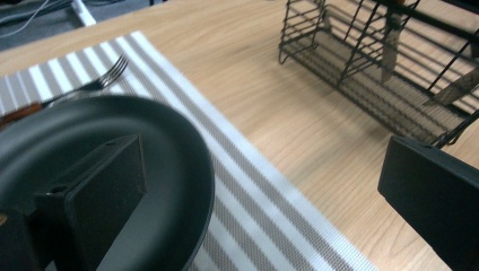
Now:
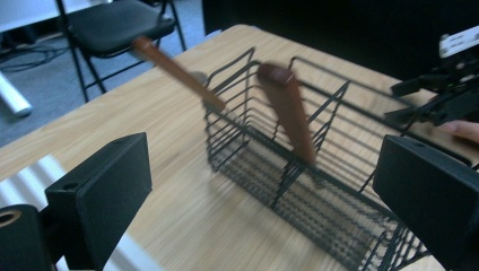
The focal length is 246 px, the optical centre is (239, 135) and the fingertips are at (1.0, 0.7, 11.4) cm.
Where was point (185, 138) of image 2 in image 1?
[256, 36]
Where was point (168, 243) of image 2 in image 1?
[234, 104]
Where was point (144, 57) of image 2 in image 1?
out of view
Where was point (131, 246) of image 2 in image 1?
[201, 99]
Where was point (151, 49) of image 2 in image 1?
out of view
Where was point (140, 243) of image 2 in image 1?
[210, 99]
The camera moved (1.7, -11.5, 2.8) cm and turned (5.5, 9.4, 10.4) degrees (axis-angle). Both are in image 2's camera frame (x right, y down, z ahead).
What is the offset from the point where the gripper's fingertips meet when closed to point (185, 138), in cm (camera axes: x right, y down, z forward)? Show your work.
In image 1: (256, 36)
Lens distortion: small
With the camera's turn undone = (256, 36) rotated by (-5.5, -9.4, -10.4) degrees = (200, 64)
Parallax in y = 64 - 138 = -74 px
Pixels from centre = 64 - 135 = -71 px
Depth = (focal length × move down - pixels from centre × move ahead) / parallax = (246 × (-11.5) - (-71) × 2.8) / (-74) = (-2829 - (-198.8)) / (-74) = -2630.2 / (-74) = 35.5 cm
Right of the camera = (x - centre x) × depth / focal length = (185 - 239) × 35.5 / 246 = -7.8 cm
Down from the camera = (y - centre y) × depth / focal length = (138 - 135) × 35.5 / 246 = 0.4 cm
From the fingertips = (right, down, depth) - fingertips = (-7.8, 0.4, 35.5) - (1.0, 0.7, 11.4) = (-8.8, -0.3, 24.1) cm
Would the fingertips close on that exact spot? no
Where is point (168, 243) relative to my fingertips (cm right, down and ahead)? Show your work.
In image 1: (234, 104)
Lens distortion: small
With the camera's turn undone = (234, 104) rotated by (-5.5, -9.4, -10.4) degrees = (190, 132)
Parallax in y = 132 - 243 = -111 px
Pixels from centre = 132 - 135 = -3 px
Depth = (focal length × move down - pixels from centre × move ahead) / parallax = (246 × (-11.5) - (-3) × 2.8) / (-111) = (-2829 - (-8.4)) / (-111) = -2820.6 / (-111) = 25.4 cm
Right of the camera = (x - centre x) × depth / focal length = (168 - 239) × 25.4 / 246 = -7.3 cm
Down from the camera = (y - centre y) × depth / focal length = (243 - 135) × 25.4 / 246 = 11.2 cm
From the fingertips = (right, down, depth) - fingertips = (-7.3, 11.2, 25.4) - (1.0, 0.7, 11.4) = (-8.3, 10.5, 14.0) cm
Would the fingertips close on that exact spot? no
